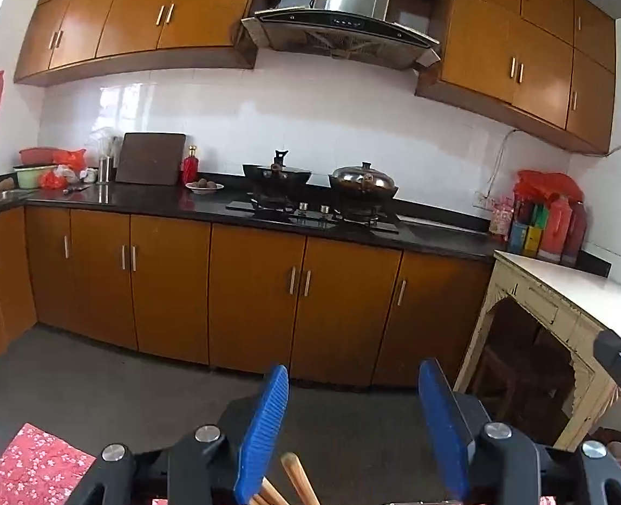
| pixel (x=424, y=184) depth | 1.73 metres |
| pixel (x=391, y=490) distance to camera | 0.91 metres |
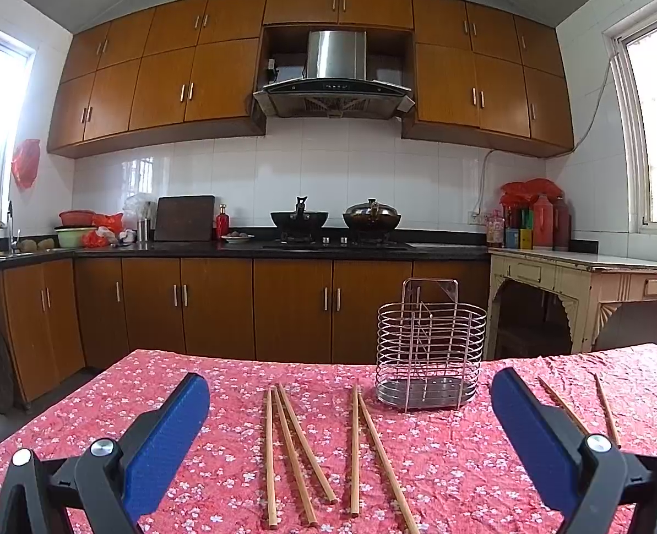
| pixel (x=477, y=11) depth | 1.59 metres |
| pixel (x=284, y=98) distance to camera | 1.71 metres |
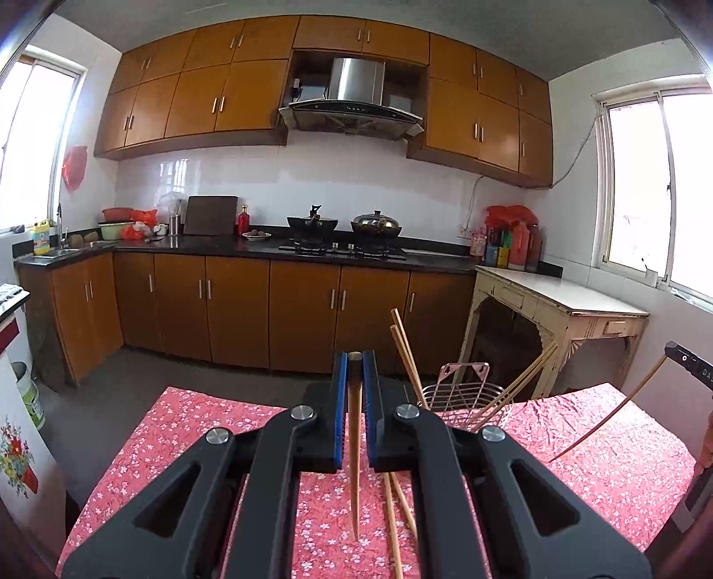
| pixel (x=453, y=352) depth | 1.63 metres |
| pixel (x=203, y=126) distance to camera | 1.29 metres |
